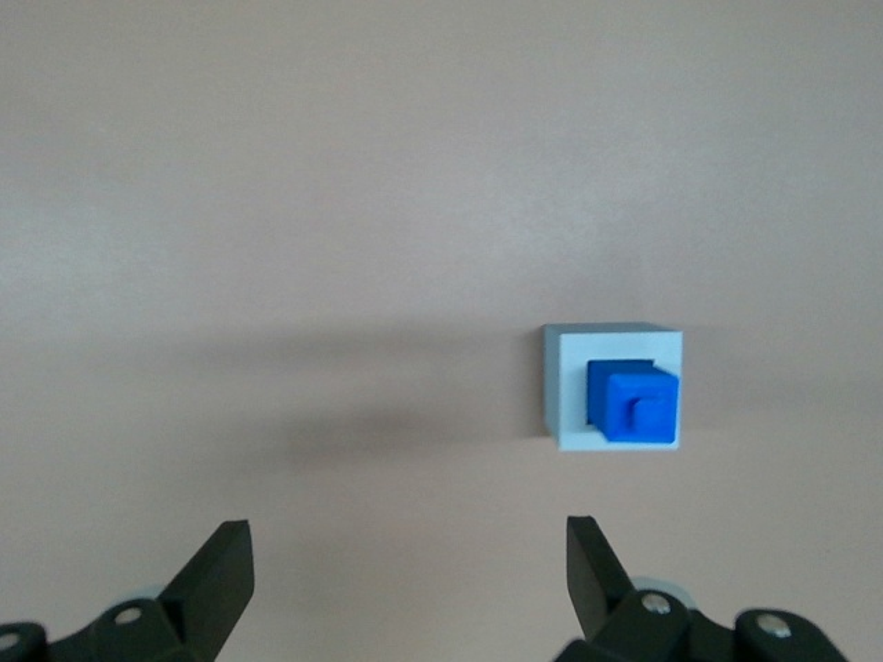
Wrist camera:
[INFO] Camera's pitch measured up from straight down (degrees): 7
